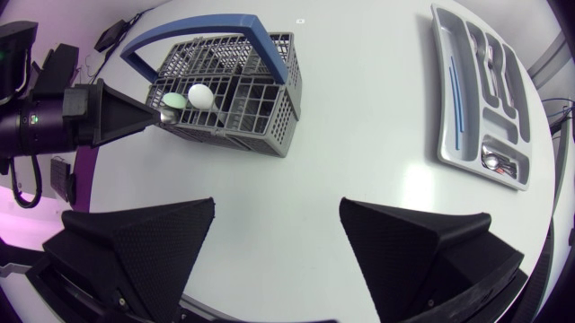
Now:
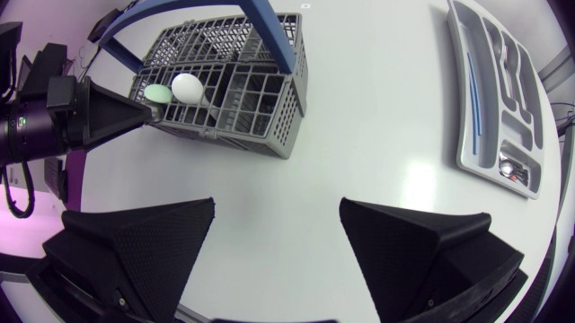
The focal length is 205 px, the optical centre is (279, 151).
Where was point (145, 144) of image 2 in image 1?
[154, 146]
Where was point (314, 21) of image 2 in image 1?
[308, 33]
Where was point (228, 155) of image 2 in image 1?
[233, 155]
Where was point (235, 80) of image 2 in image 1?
[240, 90]
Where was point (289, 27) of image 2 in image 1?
[284, 44]
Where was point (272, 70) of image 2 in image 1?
[270, 81]
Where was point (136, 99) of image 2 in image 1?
[152, 105]
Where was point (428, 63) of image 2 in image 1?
[412, 69]
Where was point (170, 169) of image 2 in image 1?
[180, 169]
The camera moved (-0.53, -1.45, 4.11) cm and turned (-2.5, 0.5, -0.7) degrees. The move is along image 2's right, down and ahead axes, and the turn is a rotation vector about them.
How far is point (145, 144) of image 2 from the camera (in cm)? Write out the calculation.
In image 1: (154, 146)
Lens distortion: too large to triangulate
Estimated depth ≈ 34.8 cm
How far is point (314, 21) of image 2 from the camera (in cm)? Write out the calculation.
In image 1: (308, 33)
Lens distortion: too large to triangulate
Estimated depth ≈ 31.8 cm
